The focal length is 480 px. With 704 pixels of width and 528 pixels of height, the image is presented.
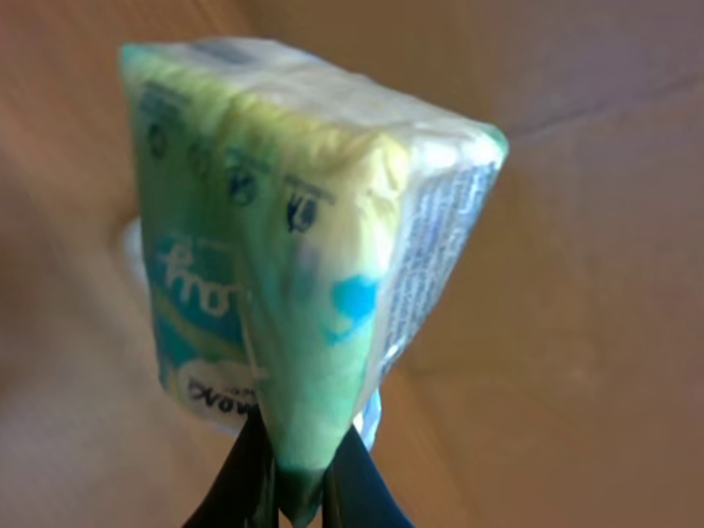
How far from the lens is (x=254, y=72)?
71 millimetres

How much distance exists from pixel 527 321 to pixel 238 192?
27.9 cm

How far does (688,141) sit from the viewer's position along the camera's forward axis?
0.22 meters

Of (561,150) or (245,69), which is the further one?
(561,150)

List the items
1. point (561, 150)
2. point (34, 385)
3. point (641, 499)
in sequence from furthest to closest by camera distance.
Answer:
point (641, 499)
point (561, 150)
point (34, 385)

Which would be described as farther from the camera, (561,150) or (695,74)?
(561,150)

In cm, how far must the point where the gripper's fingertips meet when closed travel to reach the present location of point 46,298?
13.5

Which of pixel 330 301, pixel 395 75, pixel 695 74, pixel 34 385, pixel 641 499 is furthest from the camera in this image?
pixel 641 499

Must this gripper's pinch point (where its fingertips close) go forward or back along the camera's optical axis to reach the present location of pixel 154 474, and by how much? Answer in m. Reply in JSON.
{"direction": "forward", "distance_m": 0.099}

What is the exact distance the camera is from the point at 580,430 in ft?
1.08

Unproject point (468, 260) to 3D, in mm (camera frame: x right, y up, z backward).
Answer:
(72, 2, -307)

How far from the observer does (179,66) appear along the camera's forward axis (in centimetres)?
6.6

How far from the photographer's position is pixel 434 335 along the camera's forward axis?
0.35 meters

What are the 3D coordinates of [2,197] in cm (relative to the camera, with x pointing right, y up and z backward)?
(-13.1, 2.5, -16.6)

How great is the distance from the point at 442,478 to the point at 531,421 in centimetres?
7.5

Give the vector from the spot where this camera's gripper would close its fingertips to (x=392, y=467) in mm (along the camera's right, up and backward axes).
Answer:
(35, -97, -216)

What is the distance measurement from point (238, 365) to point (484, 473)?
0.37 meters

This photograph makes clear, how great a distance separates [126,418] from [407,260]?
6.57 inches

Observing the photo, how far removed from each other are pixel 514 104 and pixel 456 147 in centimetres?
20.2

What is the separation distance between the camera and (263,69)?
0.07m

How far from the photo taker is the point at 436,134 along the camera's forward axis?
68mm

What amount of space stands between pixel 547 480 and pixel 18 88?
408mm

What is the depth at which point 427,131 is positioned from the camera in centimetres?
6.7

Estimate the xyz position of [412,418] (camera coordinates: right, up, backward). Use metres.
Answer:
(0.041, -0.107, -0.335)

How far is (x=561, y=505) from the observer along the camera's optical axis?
37.3cm

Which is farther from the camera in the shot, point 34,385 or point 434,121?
point 34,385

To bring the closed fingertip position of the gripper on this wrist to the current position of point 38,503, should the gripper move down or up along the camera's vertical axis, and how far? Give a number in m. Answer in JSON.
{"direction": "down", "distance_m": 0.052}
